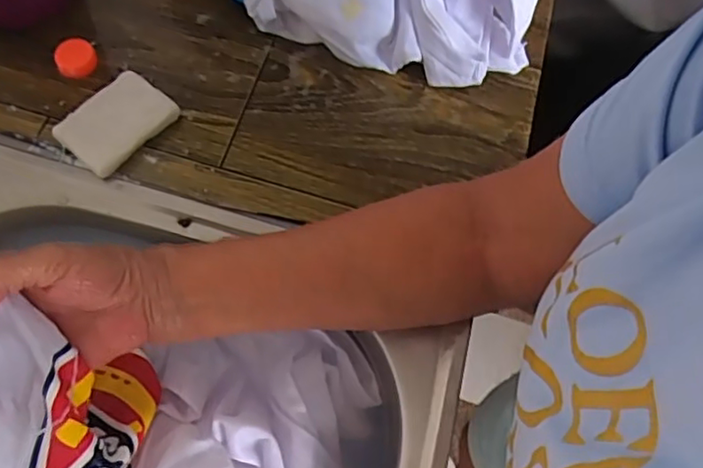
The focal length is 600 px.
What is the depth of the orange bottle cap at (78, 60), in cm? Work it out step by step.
Opposite edges: (53, 57), (97, 57)
Real size ≈ 3.5 cm
Size in pixels = 97 - 53 = 44 px
Depth = focal length · real size / size in pixels = 600 · 3.5 / 44 = 47.7 cm
